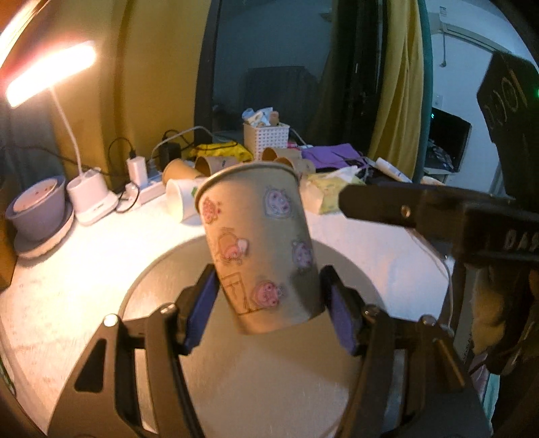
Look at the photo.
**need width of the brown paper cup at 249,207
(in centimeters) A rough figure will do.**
5 cm

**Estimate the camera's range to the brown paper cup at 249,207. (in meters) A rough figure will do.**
0.10 m

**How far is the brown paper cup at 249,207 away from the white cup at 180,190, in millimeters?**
239 mm

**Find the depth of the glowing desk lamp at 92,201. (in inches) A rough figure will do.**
12 in

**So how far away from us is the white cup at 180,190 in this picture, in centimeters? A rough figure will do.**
30 cm

